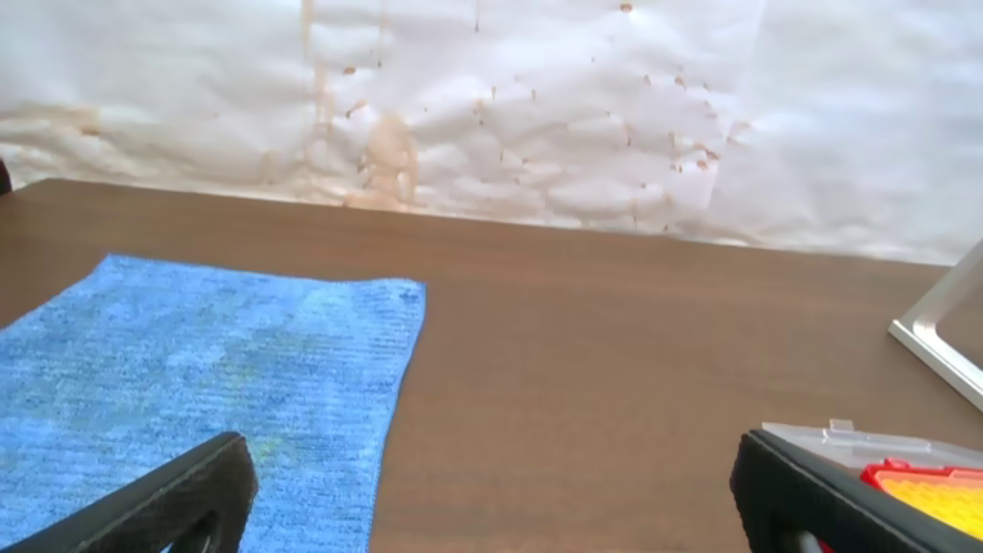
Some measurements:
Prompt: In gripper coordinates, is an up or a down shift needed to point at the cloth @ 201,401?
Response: To aim directly at the cloth @ 201,401, the end effector must shift, in its own frame, down.

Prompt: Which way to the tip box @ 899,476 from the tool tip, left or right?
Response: Right, I think.

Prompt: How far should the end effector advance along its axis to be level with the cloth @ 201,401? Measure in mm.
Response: 167 millimeters.

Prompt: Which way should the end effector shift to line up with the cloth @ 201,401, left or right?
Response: Left, judging by the image.

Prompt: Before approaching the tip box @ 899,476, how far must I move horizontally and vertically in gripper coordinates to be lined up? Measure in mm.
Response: Go 222 millimeters to the right and 144 millimeters down.

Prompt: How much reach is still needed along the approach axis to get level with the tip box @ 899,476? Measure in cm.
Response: 13.8 centimeters along the approach axis.

